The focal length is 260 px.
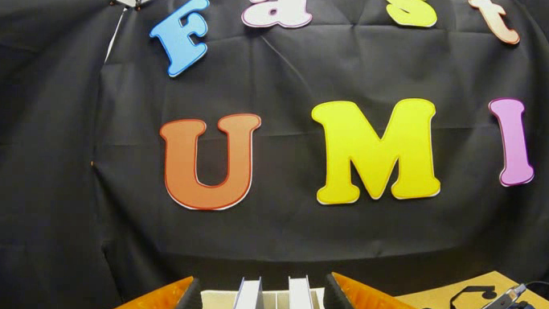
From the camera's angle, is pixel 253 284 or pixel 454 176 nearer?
pixel 253 284

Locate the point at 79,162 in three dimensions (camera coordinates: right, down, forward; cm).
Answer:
(-58.7, 1.7, 60.9)

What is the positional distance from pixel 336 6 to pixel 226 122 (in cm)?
53.1

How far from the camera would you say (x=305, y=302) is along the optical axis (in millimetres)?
278

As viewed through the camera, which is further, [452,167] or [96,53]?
[96,53]

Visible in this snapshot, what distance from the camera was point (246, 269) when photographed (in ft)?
1.99

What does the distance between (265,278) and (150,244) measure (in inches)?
14.00

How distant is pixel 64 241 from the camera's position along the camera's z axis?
0.51 metres

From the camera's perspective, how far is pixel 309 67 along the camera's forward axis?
2.070 ft

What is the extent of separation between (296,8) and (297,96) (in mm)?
342

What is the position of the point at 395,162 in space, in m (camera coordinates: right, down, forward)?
(0.296, 0.017, 0.576)

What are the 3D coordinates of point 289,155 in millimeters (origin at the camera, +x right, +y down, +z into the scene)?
(37, 3, 615)

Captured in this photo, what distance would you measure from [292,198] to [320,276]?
0.809 ft

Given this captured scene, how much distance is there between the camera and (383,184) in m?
0.58

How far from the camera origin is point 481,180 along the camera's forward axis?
53.7 centimetres

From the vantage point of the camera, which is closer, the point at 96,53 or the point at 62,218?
the point at 62,218

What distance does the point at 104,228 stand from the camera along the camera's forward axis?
0.64 meters

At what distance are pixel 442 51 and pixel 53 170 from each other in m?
1.19

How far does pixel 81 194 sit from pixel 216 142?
46.3 centimetres

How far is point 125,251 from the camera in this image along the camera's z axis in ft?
2.15

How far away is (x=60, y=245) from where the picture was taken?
0.49 m

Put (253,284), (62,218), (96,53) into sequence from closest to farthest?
(253,284) < (62,218) < (96,53)

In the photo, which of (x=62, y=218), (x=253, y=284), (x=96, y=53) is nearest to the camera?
(x=253, y=284)
